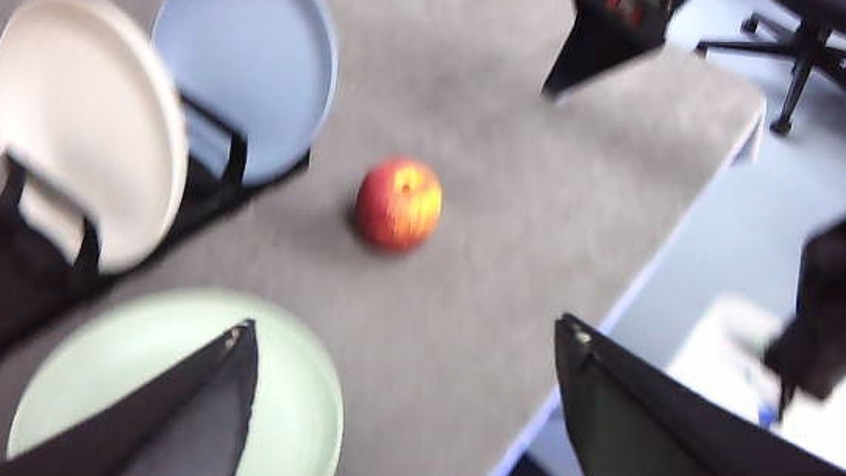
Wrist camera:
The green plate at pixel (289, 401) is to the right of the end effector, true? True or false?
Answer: false
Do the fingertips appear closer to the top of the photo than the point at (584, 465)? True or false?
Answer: true
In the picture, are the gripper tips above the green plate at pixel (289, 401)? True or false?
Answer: true
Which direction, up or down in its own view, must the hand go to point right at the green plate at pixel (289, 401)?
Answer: down
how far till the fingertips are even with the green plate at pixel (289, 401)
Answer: about 29.2 centimeters
